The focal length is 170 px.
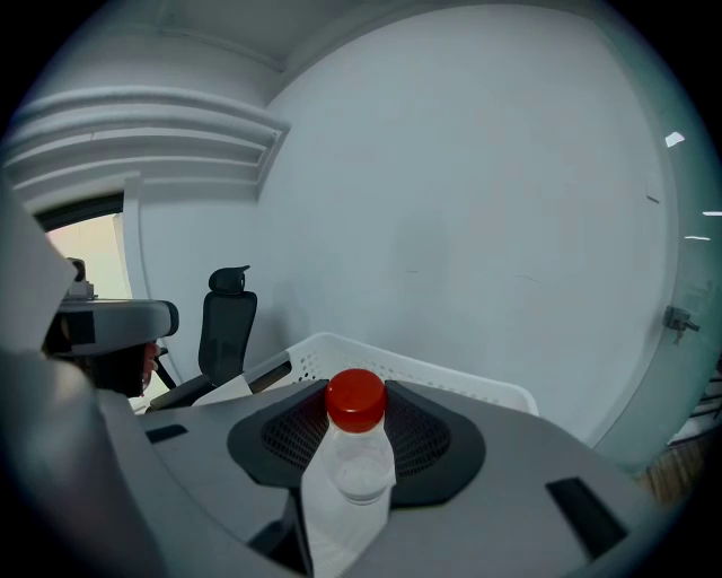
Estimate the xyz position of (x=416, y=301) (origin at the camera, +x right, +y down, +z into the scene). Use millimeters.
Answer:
(245, 33, 709)

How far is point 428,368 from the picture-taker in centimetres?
22.4

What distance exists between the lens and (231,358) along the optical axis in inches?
28.29

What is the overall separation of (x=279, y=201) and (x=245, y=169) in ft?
1.70

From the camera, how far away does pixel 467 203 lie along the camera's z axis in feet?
1.66

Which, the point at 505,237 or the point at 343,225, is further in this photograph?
the point at 343,225

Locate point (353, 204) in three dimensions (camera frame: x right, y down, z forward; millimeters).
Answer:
(-28, -422, 754)

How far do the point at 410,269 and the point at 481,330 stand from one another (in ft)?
1.24

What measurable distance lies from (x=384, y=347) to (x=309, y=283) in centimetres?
59.6

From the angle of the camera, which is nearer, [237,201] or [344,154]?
[344,154]

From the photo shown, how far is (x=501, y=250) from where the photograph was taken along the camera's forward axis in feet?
1.59

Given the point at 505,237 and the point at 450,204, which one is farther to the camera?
the point at 450,204

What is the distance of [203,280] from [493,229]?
170.3cm

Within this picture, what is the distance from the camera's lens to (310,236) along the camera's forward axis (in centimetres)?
95.6

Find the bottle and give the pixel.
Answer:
(360, 473)

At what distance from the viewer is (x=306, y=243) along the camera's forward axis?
98.9cm

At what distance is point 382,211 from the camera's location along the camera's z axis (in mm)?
687

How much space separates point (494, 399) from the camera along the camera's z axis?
176 millimetres
